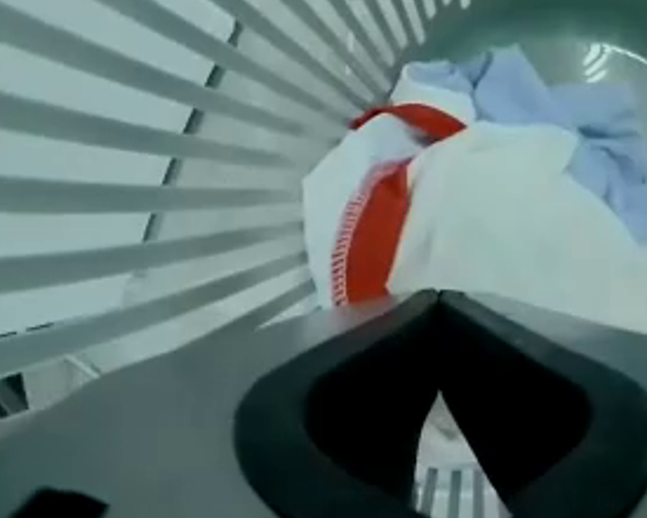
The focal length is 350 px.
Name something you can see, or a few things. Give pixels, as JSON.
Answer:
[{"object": "white cloth", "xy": [528, 220]}]

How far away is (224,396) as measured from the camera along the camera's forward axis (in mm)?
75

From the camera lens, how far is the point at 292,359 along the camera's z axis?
0.084 metres

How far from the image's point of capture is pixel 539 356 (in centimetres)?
7.0

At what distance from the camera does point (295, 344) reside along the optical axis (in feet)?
0.293
